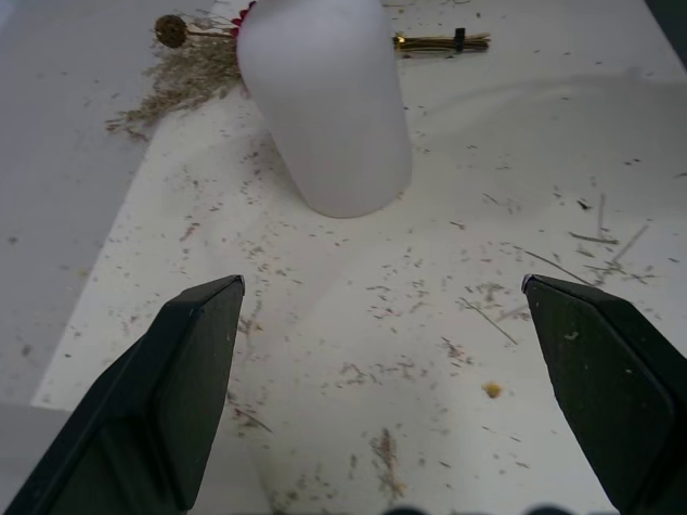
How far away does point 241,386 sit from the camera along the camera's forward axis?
216 millimetres

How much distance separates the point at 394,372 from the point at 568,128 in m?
0.18

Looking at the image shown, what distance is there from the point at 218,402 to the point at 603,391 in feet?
0.24

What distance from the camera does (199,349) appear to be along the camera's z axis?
0.08 metres

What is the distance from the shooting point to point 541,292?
97 millimetres

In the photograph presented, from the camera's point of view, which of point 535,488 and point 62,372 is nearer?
point 535,488

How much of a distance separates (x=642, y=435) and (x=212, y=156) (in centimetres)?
32.0

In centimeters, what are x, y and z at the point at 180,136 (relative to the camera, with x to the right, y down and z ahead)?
(-13.7, -10.2, 35.6)

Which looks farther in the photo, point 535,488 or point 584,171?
point 584,171

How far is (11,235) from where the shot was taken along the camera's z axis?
340mm

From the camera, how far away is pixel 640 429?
65 mm

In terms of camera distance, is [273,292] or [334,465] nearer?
[334,465]

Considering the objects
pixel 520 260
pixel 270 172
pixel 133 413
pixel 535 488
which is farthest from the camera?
pixel 270 172

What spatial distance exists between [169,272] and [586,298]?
248 millimetres

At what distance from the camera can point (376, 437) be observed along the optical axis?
18.6 centimetres

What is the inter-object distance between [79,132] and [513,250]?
403 mm

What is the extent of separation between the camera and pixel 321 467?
185 millimetres

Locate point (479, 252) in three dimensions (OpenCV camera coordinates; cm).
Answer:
(7.1, -0.3, 22.4)

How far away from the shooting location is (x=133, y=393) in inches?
2.43

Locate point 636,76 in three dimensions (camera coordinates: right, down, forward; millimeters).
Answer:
(182, -112, 262)

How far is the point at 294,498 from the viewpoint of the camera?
0.593 feet

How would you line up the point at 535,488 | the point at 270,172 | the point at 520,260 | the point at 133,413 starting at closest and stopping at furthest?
the point at 133,413 < the point at 535,488 < the point at 520,260 < the point at 270,172

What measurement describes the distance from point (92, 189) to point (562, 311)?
1.201ft
